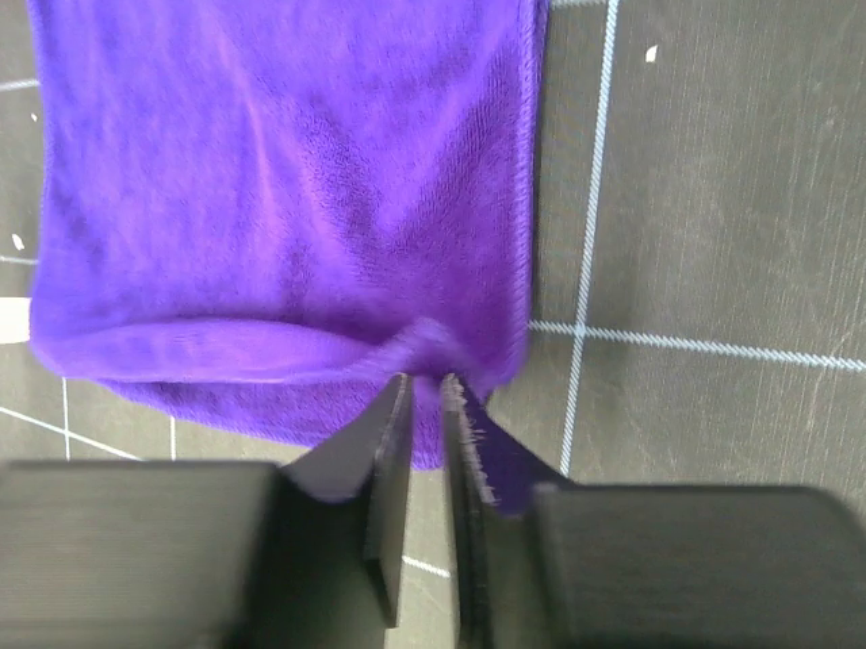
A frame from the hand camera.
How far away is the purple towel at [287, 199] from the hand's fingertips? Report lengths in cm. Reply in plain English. The purple towel at [287, 199] sits 12.3 cm from the gripper's fingertips.
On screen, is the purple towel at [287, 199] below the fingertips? No.
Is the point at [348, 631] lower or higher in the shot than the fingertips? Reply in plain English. The point at [348, 631] is lower in the shot.
